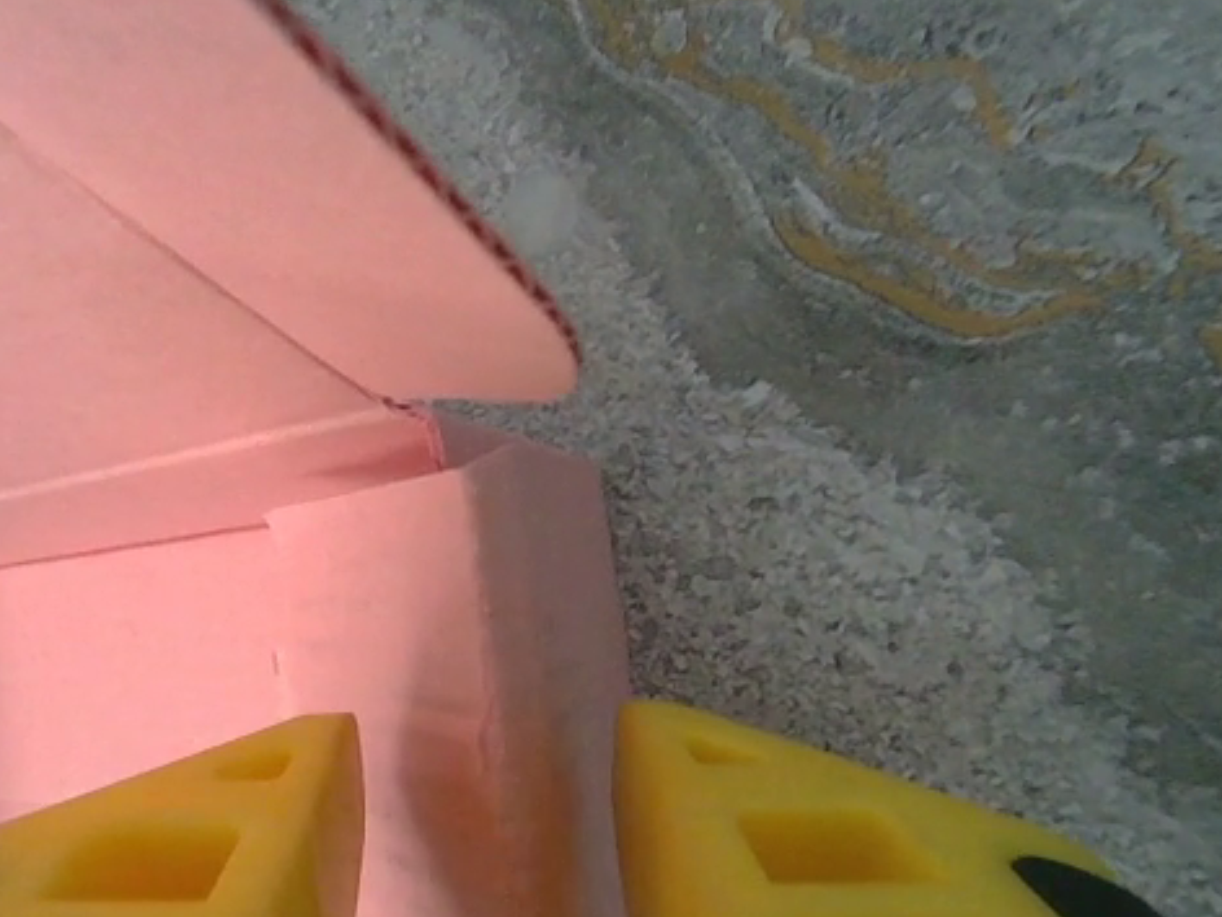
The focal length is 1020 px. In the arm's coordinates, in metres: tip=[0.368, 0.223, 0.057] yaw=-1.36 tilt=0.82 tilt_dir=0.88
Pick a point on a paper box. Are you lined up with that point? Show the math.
Paper box: at (11, 586)
Spot straight below the gripper: (508, 750)
Error right in the picture ≈ -0.124 m
Error up in the picture ≈ 0.012 m
Picture right, in the arm's axes = (cos(yaw), sin(yaw)) = (cos(-1.36), sin(-1.36)) = (0.209, -0.978)
Picture up, in the arm's axes = (-sin(yaw), cos(yaw)) = (0.978, 0.209)
Move = error right × picture right + error up × picture up = -0.124 × (0.209, -0.978) + 0.012 × (0.978, 0.209) = (-0.014, 0.124) m
New position = tip + move = (0.368, 0.223) + (-0.014, 0.124) = (0.354, 0.347) m
Distance to move = √((-0.014)² + 0.124²) = 0.125 m
Lined up (within 0.02 m)? 0.125 ≥ 0.02, so no
